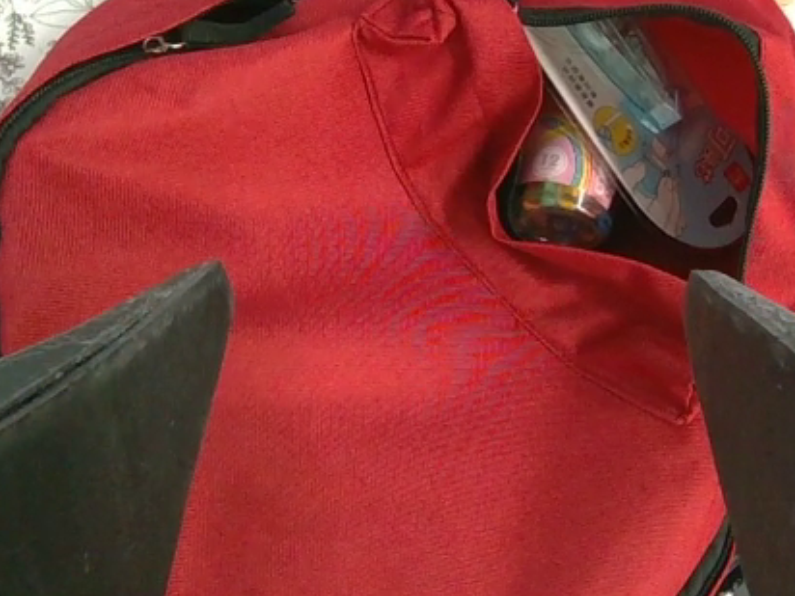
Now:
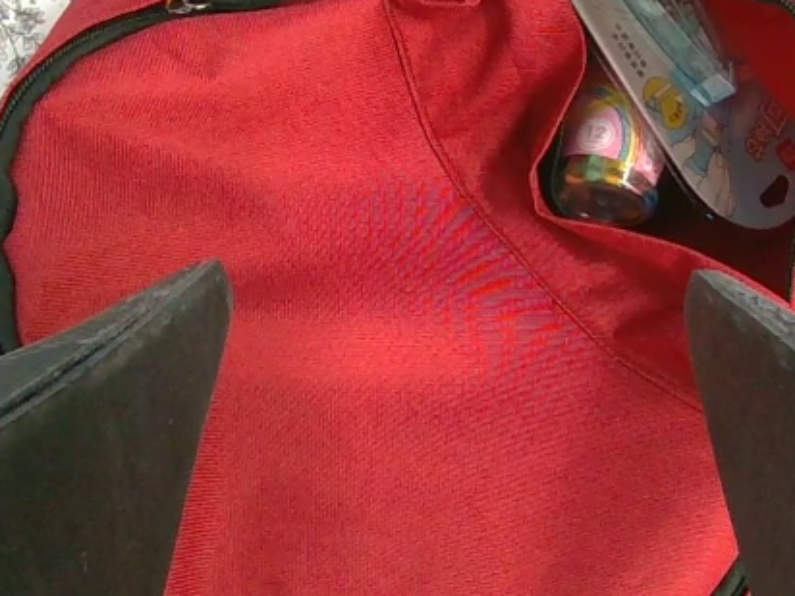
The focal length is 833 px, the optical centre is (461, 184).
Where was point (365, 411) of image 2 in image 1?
[337, 429]
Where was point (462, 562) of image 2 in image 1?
[433, 572]
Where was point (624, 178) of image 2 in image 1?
[578, 203]
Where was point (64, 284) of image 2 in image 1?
[46, 311]
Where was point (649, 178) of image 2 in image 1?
[602, 202]
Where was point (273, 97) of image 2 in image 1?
[244, 131]
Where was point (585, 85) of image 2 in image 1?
[541, 116]
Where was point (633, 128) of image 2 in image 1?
[585, 155]
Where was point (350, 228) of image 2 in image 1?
[320, 254]
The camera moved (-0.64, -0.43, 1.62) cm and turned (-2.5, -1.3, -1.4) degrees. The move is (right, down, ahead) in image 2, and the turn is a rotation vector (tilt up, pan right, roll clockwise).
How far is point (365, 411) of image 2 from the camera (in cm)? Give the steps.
In image 1: (337, 429)
Lens distortion: small
Without the rotation = (337, 429) rotated by (2.5, 1.3, 1.4) degrees = (352, 386)
Disparity in y = 386 - 411 = -25 px
Pixels from centre = 386 - 184 = 202 px
Depth = (focal length * move down - pixels from centre * move ahead) / disparity = (833 * (-0.43) - 202 * 1.62) / (-25) = (-358.19 - 327.24) / (-25) = -685.43 / (-25) = 27.4 cm
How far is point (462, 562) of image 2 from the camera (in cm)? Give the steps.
In image 1: (433, 572)
Lens distortion: small
Without the rotation = (433, 572) rotated by (2.5, 1.3, 1.4) degrees = (443, 528)
Disparity in y = 528 - 562 = -34 px
Pixels from centre = 528 - 184 = 344 px
Depth = (focal length * move down - pixels from centre * move ahead) / disparity = (833 * (-0.43) - 344 * 1.62) / (-34) = (-358.19 - 557.28) / (-34) = -915.47 / (-34) = 26.9 cm
